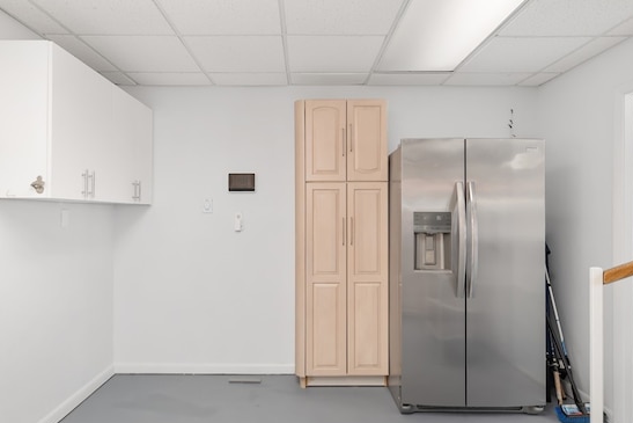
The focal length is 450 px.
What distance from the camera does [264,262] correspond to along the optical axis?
378 centimetres

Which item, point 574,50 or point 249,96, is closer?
point 574,50

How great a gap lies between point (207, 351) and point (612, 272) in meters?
3.06

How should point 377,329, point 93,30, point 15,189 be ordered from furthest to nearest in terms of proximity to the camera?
point 377,329, point 93,30, point 15,189

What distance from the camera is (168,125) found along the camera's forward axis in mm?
3778

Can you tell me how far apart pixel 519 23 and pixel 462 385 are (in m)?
2.28

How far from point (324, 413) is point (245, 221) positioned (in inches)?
64.0

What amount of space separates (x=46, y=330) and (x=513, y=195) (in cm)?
314

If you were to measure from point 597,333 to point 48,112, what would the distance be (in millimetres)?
2638

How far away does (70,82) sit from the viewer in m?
2.44

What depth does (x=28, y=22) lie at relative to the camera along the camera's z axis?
256cm

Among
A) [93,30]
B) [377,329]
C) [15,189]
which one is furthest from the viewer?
[377,329]

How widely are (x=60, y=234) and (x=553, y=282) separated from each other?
3.64 metres

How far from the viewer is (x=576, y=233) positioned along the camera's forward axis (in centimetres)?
328

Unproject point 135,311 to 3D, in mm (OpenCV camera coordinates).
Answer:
(-1531, 844, 3741)

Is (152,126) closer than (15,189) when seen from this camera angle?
No

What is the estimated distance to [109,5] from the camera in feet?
7.73

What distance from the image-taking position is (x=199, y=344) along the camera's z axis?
3.75m

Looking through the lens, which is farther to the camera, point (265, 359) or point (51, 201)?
point (265, 359)

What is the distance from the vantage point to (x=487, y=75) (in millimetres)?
3551

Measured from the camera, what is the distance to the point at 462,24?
104 inches

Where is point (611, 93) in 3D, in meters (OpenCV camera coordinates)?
(1.90, -0.76, 2.95)

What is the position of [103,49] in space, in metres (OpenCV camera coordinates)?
(-1.42, -1.08, 2.97)
